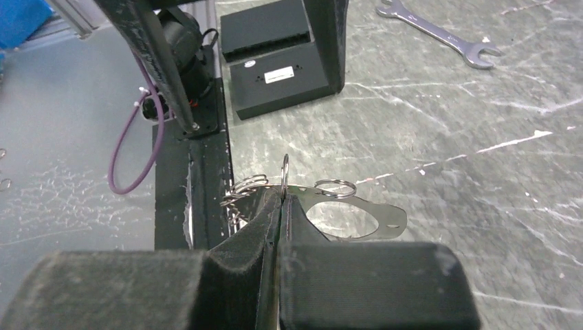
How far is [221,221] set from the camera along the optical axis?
40.9cm

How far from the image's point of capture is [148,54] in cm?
13.6

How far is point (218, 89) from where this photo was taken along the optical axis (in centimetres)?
51.2

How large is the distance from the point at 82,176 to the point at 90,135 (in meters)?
0.080

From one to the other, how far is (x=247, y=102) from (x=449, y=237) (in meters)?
0.336

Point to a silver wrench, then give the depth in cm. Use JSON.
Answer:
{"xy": [439, 38], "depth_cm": 48.2}

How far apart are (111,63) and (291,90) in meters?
0.397

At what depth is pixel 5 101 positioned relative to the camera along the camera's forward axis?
59.9 cm

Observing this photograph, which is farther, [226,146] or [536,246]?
[226,146]

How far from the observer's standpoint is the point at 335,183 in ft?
1.319

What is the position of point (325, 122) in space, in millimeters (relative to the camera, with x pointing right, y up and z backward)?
(43, 63, -451)

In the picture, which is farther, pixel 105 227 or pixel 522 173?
pixel 105 227

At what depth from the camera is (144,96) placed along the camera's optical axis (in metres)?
0.533

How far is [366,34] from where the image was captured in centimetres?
51.7

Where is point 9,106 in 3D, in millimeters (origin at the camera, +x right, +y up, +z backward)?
(-574, 113, -590)

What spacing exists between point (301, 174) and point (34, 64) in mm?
653

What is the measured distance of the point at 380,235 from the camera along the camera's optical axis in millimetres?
364

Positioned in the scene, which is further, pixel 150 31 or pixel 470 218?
pixel 470 218
